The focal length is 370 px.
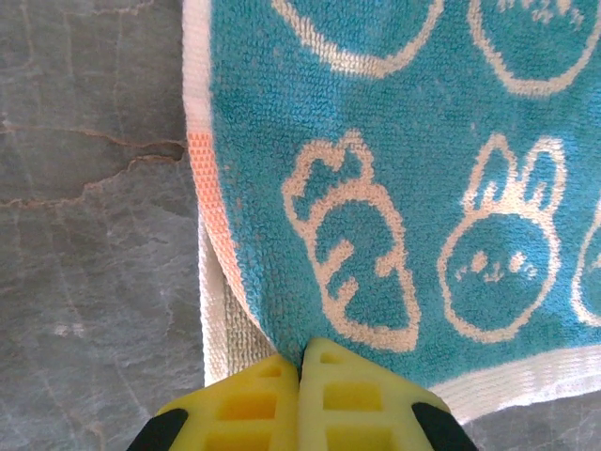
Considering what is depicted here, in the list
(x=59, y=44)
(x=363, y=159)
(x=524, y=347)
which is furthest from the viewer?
(x=524, y=347)

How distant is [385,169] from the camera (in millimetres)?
105

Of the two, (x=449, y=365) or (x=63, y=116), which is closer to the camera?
(x=63, y=116)

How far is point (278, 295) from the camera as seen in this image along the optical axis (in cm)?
9.3

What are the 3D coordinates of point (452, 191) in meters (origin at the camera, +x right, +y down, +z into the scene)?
(0.048, -0.011, 0.113)

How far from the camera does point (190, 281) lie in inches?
3.95

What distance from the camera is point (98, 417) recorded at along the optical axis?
0.330ft

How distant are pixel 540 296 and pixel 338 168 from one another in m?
0.090

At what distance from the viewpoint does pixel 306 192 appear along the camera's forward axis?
0.321 feet

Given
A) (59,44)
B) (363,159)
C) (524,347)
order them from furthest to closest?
(524,347) → (363,159) → (59,44)

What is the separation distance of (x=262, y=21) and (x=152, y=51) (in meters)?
0.027

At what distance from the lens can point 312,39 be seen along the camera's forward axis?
9.3cm

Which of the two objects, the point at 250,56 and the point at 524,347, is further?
the point at 524,347

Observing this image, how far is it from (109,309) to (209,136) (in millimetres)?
52

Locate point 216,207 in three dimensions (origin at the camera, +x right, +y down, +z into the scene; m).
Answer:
(-0.019, -0.005, 0.089)

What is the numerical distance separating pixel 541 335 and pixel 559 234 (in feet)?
0.123

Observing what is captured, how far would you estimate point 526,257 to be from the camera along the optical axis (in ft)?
0.408

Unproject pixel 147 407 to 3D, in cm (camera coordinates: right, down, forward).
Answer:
(-4.2, 5.2, 10.4)

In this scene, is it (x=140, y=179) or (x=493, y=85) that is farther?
(x=493, y=85)

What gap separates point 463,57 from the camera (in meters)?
0.107

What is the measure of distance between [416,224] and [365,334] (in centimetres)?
3.6

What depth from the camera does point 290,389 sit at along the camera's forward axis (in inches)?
2.78

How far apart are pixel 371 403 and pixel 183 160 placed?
7.0cm
